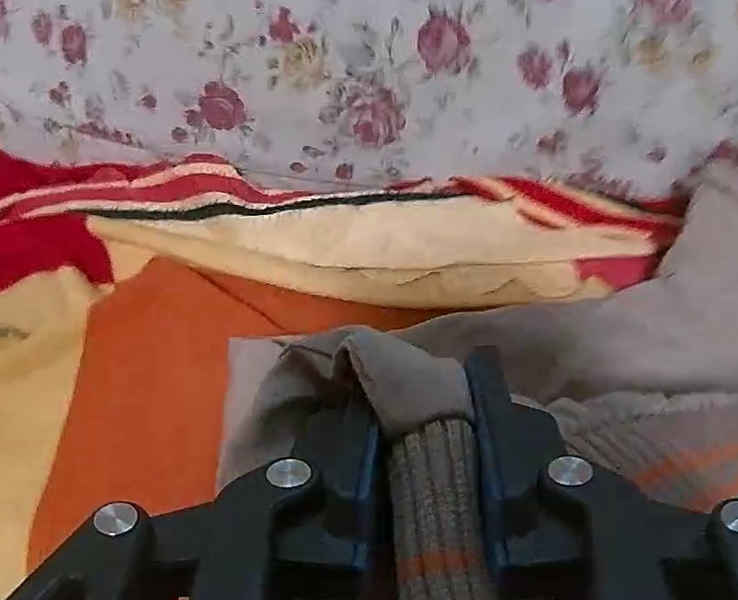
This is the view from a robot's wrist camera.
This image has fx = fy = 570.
Estimate how far the point at (167,290) lies from the point at (714,199) in the physical scene. Reply in plain English.
Answer: The point at (167,290) lies at a distance from the point at (714,199) of about 24.6 centimetres.
Give me the range from the camera to the point at (565,529). Reply in plain English.
Answer: From the look of it, the point at (565,529) is 7.4 centimetres from the camera.
how far apart the point at (559,58) and the point at (507,185)
Reply in plain English.
Answer: The distance of the point at (559,58) from the point at (507,185) is about 6.6 centimetres.
Find the distance between the point at (167,290) and the camera. Reply in plain English.
Answer: The camera sees the point at (167,290) at a depth of 22.5 centimetres.
Guess how far the point at (559,58) is from the lens. Reply in plain English.
Answer: The distance between the camera and the point at (559,58) comes out to 23.1 centimetres.
What's the camera's distance to the point at (296,277)? Reply in plain English.
Answer: The point at (296,277) is at a depth of 23.3 centimetres.
Between the point at (296,277) and the point at (356,311), what's the distance? Reply in plain English.
Answer: The 3D distance between the point at (296,277) and the point at (356,311) comes to 2.9 centimetres.
If I'm looking through this camera, how far away is the point at (714,199)? Reply in plain English.
Answer: The point at (714,199) has a depth from the camera of 22.3 centimetres.
